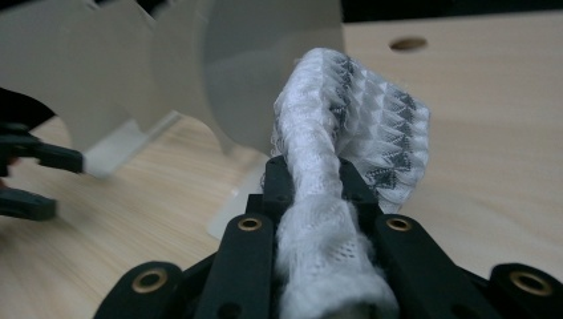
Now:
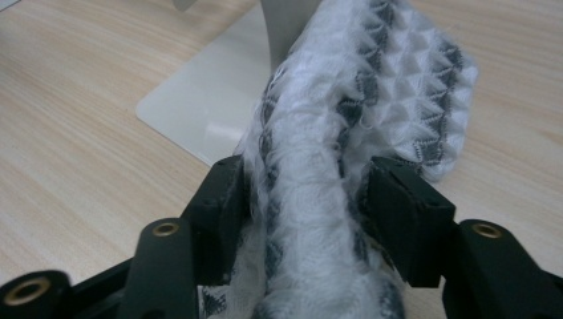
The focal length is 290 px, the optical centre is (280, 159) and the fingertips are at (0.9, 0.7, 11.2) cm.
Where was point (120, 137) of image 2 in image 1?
[197, 242]
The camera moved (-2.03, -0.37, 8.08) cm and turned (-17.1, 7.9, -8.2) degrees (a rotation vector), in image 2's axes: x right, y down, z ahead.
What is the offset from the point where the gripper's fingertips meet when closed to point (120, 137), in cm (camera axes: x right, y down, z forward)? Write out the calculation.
Same point in image 1: (197, 242)
Lens distortion: small
Without the rotation = (197, 242) rotated by (17.1, -7.9, 8.2) degrees = (150, 140)
Parallax in x = 150 - 120 = 30 px
Pixels from centre = 150 - 280 = -130 px
Depth = (focal length * move right - pixels from centre * move ahead) / parallax = (290 * (-2.03) - (-130) * 8.08) / 30 = (-588.7 - (-1050.4)) / 30 = 461.7 / 30 = 15.4 cm
Right of the camera = (x - centre x) * depth / focal length = (120 - 280) * 15.4 / 290 = -8.5 cm
Down from the camera = (y - centre y) * depth / focal length = (137 - 159) * 15.4 / 290 = -1.2 cm
From the fingertips = (right, down, depth) - fingertips = (-8.5, -1.2, 15.4) - (0.9, 0.7, 11.2) = (-9.4, -1.9, 4.2) cm
Between the fingers? no
